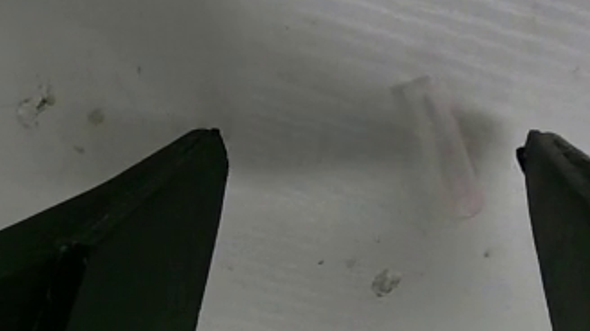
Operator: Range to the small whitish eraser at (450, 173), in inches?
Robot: 6.6 inches
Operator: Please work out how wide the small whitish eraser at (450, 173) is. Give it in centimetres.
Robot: 1.0 centimetres
